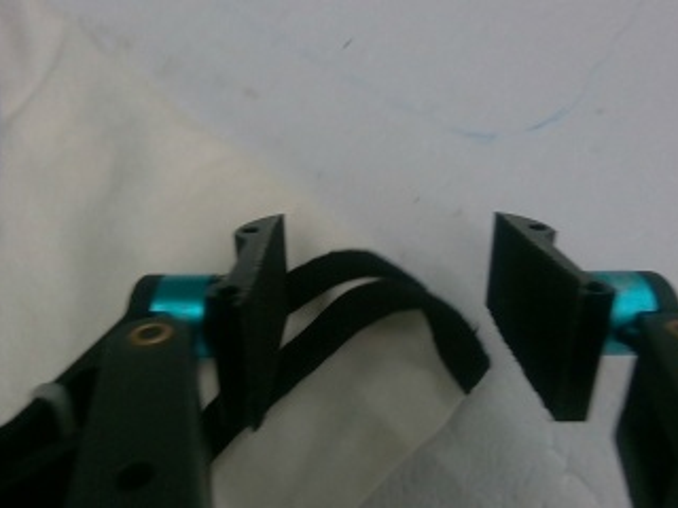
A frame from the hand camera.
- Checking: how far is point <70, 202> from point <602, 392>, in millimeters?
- 139 mm
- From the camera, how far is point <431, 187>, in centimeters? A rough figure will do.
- 13 cm
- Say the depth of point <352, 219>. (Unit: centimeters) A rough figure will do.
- 13 cm
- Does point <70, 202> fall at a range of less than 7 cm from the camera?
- no
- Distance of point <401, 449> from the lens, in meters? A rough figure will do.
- 0.09 m
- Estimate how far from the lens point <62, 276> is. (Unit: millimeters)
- 118 mm
